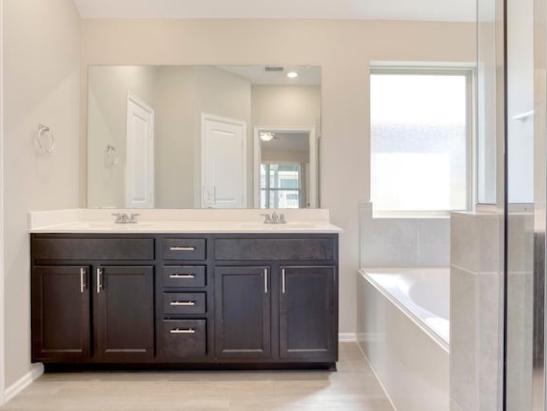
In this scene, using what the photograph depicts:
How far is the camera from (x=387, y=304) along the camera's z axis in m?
2.06

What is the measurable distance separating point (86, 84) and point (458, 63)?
2828 mm

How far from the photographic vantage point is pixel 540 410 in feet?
3.00

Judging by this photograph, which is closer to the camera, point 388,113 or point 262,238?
point 262,238

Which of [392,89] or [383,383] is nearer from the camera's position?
[383,383]

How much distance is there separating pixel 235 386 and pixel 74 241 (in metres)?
1.29

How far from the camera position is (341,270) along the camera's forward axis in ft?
9.23

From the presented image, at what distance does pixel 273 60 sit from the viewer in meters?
2.79

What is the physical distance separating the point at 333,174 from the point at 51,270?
1.98m

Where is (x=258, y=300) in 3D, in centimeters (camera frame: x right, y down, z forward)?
(-9, 57, 224)

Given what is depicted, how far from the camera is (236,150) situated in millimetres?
2826

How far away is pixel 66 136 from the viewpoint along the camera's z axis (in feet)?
8.68

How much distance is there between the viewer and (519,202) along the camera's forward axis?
0.97 meters

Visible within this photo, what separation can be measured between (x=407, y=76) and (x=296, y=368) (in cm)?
235

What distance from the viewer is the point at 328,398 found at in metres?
1.99

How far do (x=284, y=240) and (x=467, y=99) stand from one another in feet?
6.34

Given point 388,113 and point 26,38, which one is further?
point 388,113

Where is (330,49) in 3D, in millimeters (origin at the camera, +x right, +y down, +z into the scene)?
(428, -1173, 2790)

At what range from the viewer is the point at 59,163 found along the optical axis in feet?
8.36

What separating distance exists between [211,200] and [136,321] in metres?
0.98

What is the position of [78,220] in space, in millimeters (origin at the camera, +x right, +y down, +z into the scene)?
(-1443, 114, 2775)
